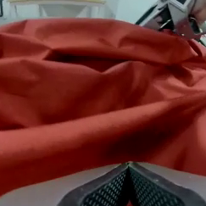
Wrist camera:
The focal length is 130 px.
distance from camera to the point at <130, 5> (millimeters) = 1758
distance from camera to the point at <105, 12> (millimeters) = 1974
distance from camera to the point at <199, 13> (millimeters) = 173
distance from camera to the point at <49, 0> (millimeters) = 1009
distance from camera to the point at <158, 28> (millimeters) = 235
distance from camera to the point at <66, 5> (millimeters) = 1798
